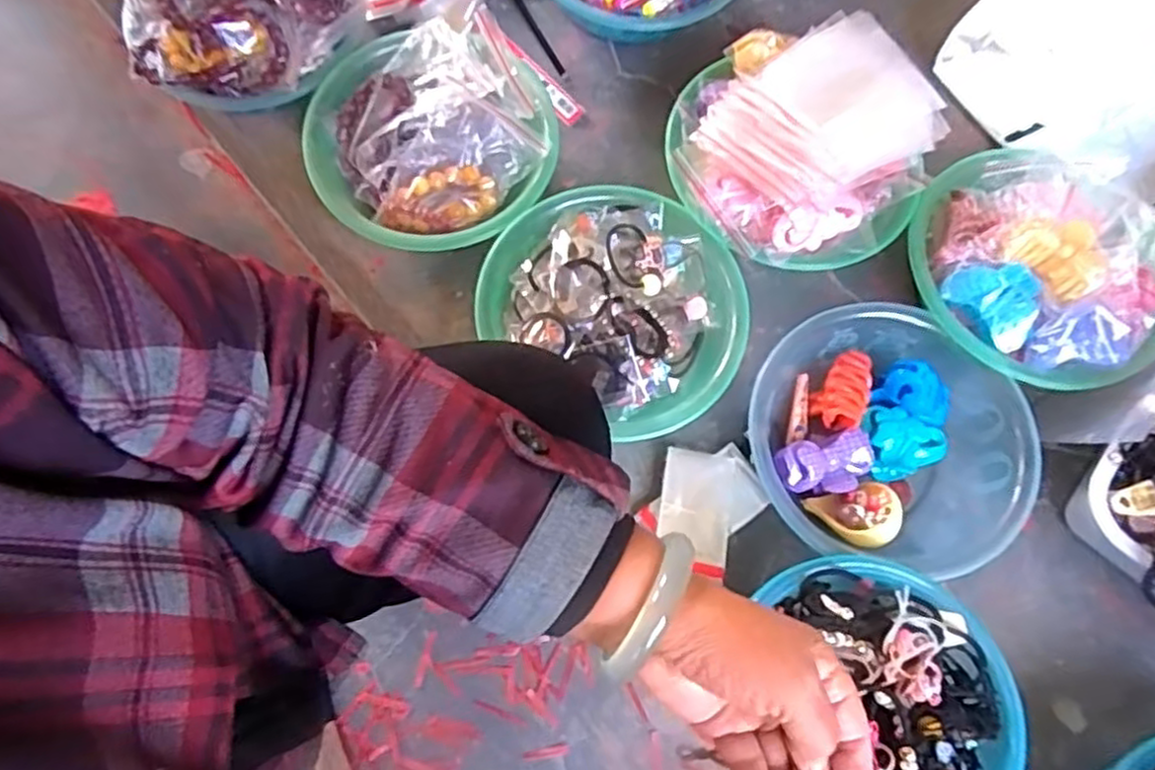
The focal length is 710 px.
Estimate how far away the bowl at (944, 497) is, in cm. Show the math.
Endpoints: (747, 441), (1040, 441)
Actual span ≈ 26.1 cm
Apparent span = 1040 - 747 = 293 px
Distance = focal length * actual span / apparent span = 710 * 26.1 / 293 = 63.2 cm
